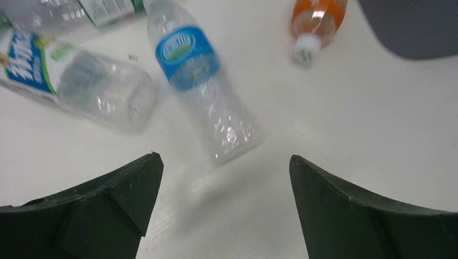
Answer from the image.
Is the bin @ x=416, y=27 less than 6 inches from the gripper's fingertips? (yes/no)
No
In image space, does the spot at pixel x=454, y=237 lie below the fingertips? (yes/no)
Yes
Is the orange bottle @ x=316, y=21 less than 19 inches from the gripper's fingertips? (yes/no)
Yes
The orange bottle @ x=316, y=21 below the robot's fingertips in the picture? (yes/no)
No
